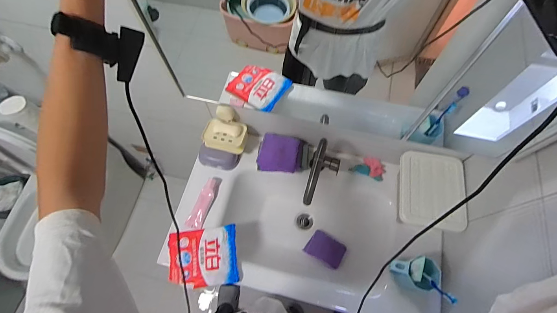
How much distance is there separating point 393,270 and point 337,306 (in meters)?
0.271

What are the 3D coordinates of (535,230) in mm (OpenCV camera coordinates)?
(498, 144, 560)

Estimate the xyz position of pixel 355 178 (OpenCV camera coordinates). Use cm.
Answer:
(25.8, 7.5, 97.3)

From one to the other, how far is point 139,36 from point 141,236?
1688mm

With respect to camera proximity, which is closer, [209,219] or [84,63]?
[84,63]

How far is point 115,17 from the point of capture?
1.282ft

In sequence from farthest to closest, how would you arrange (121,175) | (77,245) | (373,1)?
(121,175)
(373,1)
(77,245)

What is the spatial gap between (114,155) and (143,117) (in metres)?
0.364

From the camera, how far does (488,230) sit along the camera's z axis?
0.678 meters

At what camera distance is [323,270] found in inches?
38.44

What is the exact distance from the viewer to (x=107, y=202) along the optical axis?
1579 millimetres

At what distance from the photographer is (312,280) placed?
970 mm

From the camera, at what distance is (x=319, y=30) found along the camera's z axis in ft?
3.005

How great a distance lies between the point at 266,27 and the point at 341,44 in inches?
47.90

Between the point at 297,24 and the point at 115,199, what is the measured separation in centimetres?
135.8

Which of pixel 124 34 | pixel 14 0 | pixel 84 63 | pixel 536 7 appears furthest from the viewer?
pixel 14 0

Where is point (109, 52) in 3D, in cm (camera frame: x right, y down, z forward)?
(-22.3, -13.7, 38.0)

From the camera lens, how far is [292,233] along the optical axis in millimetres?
1021

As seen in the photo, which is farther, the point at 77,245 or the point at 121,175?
the point at 121,175

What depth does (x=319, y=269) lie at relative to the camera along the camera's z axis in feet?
3.213

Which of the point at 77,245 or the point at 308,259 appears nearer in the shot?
the point at 77,245

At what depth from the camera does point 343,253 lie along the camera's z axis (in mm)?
975

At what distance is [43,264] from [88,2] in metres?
0.295
